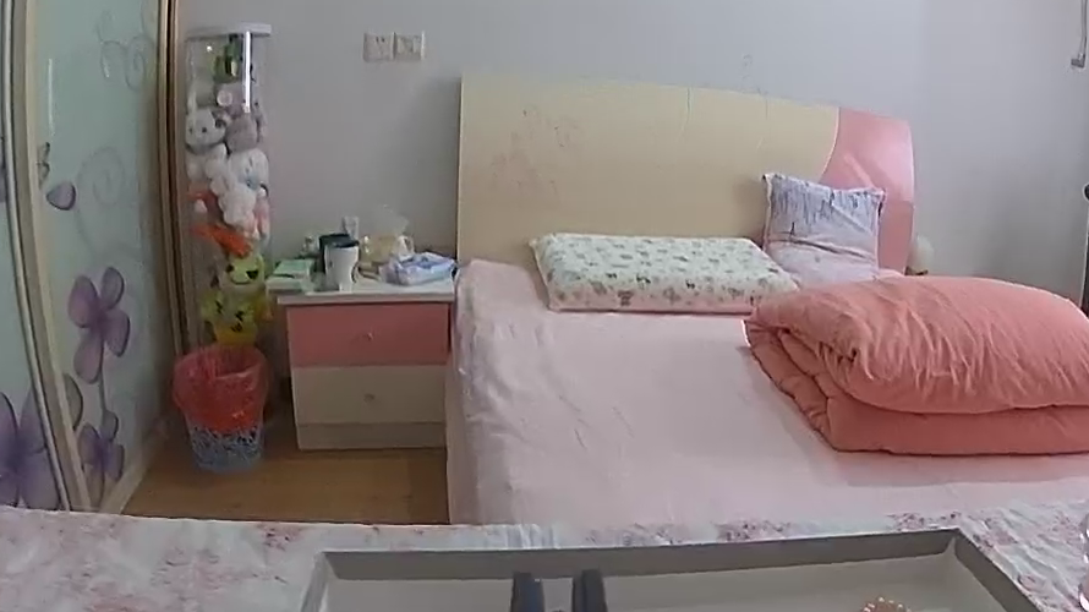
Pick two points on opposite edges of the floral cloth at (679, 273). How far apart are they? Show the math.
True size ≈ 64.9 cm
Edges: (539, 271), (788, 276)
Apparent size = √((788 - 539)² + (276 - 271)²) = 249 px
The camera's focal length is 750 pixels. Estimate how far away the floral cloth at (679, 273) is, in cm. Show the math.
Depth = focal length × true size / apparent size = 750 × 64.9 / 249 = 195.5 cm
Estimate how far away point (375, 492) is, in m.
1.840
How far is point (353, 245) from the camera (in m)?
1.987
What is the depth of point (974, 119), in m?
2.267
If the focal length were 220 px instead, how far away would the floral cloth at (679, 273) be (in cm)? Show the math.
Depth = focal length × true size / apparent size = 220 × 64.9 / 249 = 57.3 cm
